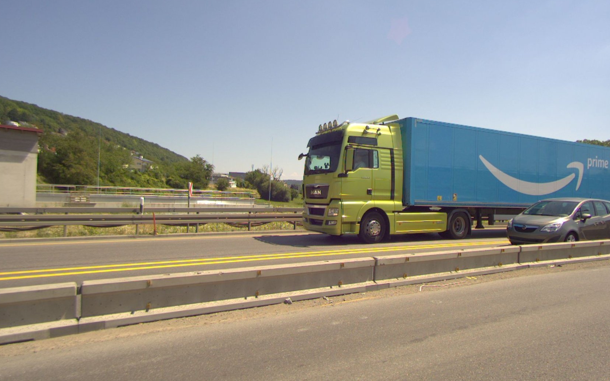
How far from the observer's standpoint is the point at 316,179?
12607 mm

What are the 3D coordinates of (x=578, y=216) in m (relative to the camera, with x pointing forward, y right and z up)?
(10.79, 8.15, -0.75)

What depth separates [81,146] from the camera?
261 ft

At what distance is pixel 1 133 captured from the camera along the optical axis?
66.1ft

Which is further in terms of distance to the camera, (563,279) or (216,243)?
(216,243)

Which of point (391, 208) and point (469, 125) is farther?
point (469, 125)

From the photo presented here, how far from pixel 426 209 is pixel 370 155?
306 centimetres

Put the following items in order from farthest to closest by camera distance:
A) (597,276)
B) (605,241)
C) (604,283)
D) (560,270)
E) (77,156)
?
1. (77,156)
2. (605,241)
3. (560,270)
4. (597,276)
5. (604,283)

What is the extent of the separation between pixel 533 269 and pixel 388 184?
5.02 metres

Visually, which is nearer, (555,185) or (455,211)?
(455,211)

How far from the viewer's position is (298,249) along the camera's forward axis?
30.5 ft

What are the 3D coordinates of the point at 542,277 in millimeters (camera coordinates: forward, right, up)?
(6815, 4482, -1567)

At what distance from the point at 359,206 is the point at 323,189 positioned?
152 cm

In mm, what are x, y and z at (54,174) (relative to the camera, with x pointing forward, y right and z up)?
(79421, -55177, 3392)

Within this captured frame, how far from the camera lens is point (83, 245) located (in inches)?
354

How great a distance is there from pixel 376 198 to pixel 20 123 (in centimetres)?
2067

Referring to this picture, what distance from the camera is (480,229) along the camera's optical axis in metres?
16.2

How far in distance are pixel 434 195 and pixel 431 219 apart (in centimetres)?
81

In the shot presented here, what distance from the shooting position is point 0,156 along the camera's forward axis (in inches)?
794

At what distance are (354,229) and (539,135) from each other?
9.86m

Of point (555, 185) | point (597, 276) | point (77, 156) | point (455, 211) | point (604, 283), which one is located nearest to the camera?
point (604, 283)

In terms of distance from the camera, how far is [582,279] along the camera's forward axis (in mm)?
6686

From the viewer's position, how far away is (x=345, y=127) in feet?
38.7
